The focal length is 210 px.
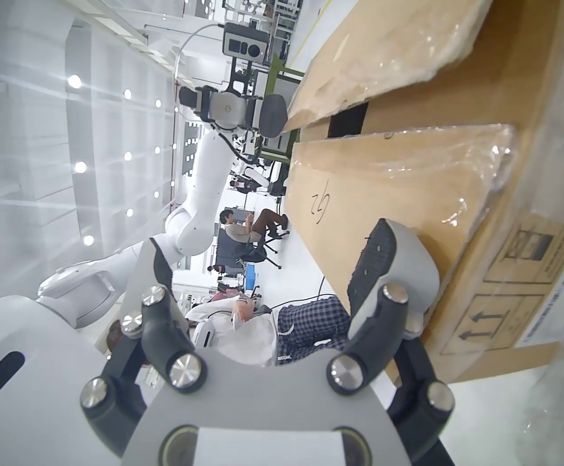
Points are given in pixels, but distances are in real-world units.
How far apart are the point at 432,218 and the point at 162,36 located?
6399 millimetres

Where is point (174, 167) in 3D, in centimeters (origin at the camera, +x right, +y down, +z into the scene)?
(-325.1, -194.3, 611.2)

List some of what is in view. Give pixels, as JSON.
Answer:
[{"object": "clear tape remnants", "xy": [496, 149]}]

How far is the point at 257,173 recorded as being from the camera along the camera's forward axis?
3372mm

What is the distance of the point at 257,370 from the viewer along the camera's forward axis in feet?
0.197

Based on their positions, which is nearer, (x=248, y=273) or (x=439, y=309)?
(x=439, y=309)

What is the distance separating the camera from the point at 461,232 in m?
0.084

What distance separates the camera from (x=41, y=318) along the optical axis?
0.294 m

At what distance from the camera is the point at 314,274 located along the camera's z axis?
2.127m

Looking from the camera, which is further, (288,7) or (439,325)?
(288,7)

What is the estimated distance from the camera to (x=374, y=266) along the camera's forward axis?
0.089m

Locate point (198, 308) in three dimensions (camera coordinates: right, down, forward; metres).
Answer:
(-0.421, 0.373, 1.041)

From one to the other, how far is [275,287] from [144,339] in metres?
3.327

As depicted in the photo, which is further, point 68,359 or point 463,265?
point 68,359

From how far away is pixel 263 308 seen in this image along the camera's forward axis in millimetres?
1147

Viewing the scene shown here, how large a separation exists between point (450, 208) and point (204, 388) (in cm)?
11.2

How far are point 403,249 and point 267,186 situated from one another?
11.541 ft

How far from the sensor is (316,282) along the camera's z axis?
204.3 cm
